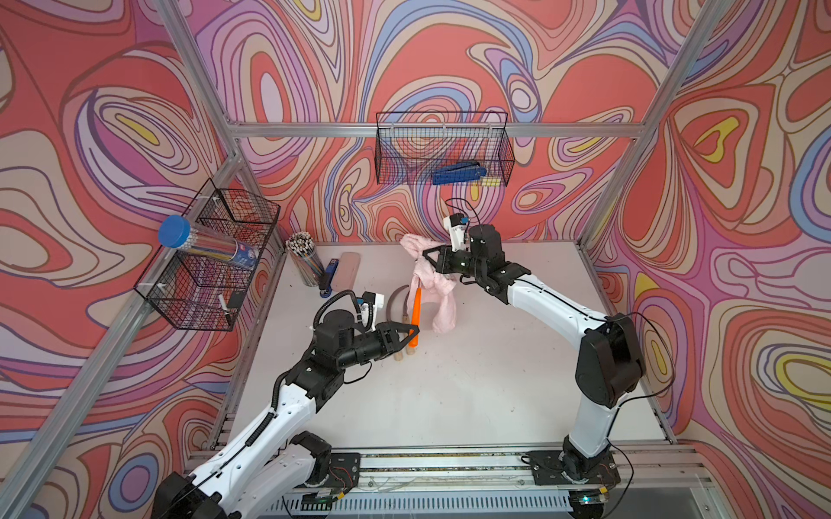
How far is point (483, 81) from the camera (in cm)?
84.5
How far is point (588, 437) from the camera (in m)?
0.612
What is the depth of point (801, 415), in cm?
55.4
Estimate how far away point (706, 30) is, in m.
0.720
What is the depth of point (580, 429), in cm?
62.4
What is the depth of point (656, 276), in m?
0.881
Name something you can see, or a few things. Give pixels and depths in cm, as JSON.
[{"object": "clear tube blue cap", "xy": [175, 231], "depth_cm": 63.5}, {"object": "blue tool in basket", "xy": [466, 171], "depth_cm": 92.7}, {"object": "yellow item in basket", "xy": [487, 181], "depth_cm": 85.7}, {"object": "cup of pencils", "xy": [301, 246], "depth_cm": 96.6}, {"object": "blue stapler", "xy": [332, 263], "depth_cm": 111.6}, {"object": "aluminium rail", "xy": [468, 482], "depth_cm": 74.2}]
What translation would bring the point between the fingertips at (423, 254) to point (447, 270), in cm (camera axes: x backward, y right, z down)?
7.9, 5.6, 4.2
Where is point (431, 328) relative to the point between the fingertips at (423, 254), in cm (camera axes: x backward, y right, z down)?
-4.0, 2.2, 20.6
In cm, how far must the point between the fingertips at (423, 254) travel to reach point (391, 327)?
25.2
